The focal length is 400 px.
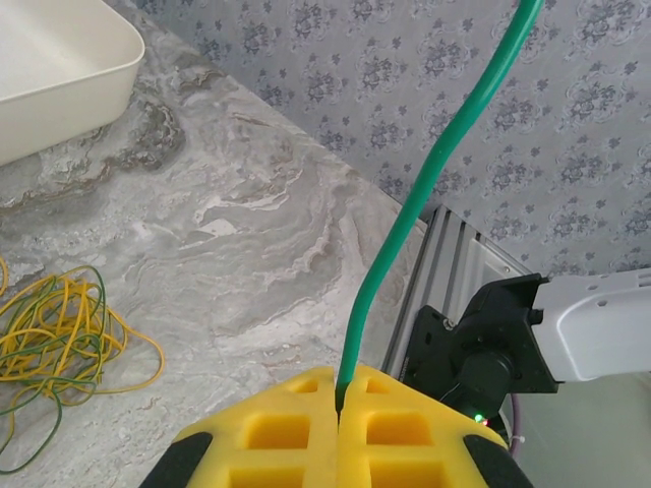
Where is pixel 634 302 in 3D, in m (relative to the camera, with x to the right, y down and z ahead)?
(0.177, 0.034, 0.230)

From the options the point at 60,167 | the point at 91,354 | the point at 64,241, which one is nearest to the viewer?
the point at 91,354

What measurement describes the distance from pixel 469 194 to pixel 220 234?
1.313 ft

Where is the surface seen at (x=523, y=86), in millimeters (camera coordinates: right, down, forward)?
(238, -195, 488)

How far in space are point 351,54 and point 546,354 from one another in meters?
0.450

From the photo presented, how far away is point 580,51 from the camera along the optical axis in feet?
1.464

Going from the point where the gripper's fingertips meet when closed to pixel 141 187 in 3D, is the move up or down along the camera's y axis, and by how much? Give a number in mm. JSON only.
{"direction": "up", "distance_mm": 84}

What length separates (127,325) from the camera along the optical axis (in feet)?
0.894

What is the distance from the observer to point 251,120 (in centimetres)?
46.2

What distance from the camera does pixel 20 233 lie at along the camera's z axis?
272 millimetres

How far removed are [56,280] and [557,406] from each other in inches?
19.84

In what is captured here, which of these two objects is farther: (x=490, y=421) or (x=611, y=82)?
(x=611, y=82)

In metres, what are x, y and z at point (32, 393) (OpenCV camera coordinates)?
(-0.172, 0.086, 0.228)

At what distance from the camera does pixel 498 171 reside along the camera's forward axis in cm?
56.3

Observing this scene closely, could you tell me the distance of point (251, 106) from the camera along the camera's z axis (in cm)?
47.7

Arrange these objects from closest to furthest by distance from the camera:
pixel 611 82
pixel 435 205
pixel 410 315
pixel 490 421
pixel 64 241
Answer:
pixel 64 241, pixel 490 421, pixel 410 315, pixel 611 82, pixel 435 205

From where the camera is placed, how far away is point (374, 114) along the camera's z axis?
22.83 inches

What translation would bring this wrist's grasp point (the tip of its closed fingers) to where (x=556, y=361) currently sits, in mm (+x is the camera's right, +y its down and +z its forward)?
(146, 41, 165)

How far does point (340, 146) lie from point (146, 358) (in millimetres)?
353

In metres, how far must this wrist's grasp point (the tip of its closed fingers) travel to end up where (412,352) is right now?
0.297

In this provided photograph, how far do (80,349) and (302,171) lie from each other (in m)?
0.285

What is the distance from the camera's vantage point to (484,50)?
48.0cm

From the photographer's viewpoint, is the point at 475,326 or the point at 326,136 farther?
the point at 326,136

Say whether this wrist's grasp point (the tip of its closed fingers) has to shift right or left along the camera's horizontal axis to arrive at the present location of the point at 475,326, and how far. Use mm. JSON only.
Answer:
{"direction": "right", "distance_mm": 105}

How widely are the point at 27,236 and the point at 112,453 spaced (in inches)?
6.23

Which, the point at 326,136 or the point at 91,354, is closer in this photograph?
the point at 91,354

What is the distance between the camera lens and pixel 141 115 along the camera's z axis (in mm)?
384
